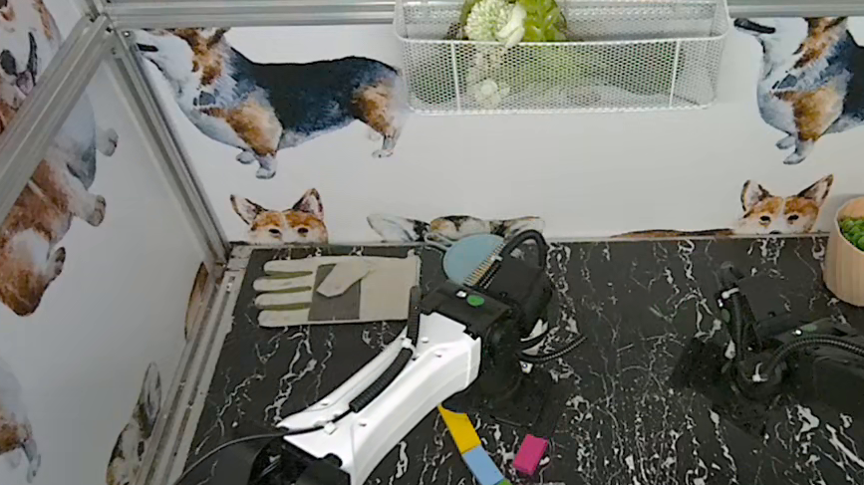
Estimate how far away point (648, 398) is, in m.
1.05
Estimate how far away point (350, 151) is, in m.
1.13
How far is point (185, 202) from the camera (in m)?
1.16
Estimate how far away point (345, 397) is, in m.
0.54
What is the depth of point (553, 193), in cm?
122.3
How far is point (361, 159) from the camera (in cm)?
114.8
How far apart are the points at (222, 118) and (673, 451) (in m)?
0.80
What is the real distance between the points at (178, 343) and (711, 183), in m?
0.88
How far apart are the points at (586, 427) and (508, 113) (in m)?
0.43
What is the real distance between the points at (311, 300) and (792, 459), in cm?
74.3
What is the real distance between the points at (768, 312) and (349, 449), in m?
0.46
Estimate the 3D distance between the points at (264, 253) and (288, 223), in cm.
7.5
